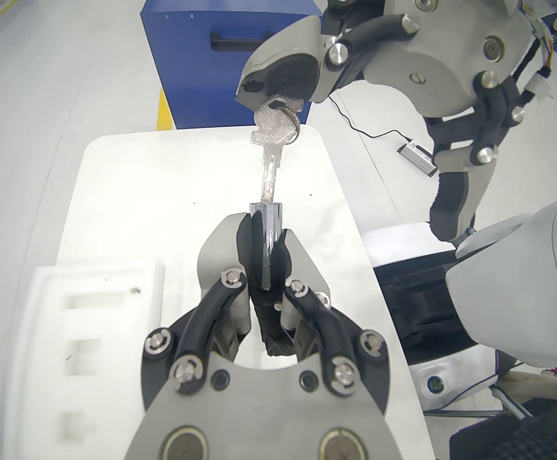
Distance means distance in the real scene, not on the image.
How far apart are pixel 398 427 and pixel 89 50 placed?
296.5 cm

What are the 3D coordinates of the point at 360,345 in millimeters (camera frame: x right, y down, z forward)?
(32, 38, 70)

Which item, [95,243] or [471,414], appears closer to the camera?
[95,243]

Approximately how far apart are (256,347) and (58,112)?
203.6 cm

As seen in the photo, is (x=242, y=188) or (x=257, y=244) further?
(x=242, y=188)

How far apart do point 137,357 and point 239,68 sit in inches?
24.30

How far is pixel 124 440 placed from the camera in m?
0.24

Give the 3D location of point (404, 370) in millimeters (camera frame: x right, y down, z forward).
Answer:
(233, 230, 335)

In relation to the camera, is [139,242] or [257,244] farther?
[139,242]

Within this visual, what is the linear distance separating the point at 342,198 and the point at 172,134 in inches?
17.66

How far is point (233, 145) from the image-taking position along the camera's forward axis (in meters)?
0.52

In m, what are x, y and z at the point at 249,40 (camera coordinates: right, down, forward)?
(-0.037, -0.417, 0.429)

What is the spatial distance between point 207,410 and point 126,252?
1.371ft

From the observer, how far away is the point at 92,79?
4.904ft

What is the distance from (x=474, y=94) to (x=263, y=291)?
139 mm

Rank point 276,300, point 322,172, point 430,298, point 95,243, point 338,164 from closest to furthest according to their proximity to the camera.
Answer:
point 276,300, point 95,243, point 322,172, point 430,298, point 338,164

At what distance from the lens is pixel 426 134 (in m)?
1.57

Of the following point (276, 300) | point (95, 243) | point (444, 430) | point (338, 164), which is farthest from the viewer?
point (338, 164)

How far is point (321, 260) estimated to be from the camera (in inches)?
16.23

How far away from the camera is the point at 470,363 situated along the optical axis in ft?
1.87

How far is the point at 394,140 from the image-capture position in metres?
1.51

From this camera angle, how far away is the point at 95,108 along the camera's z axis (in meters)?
1.37

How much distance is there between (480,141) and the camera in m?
0.09
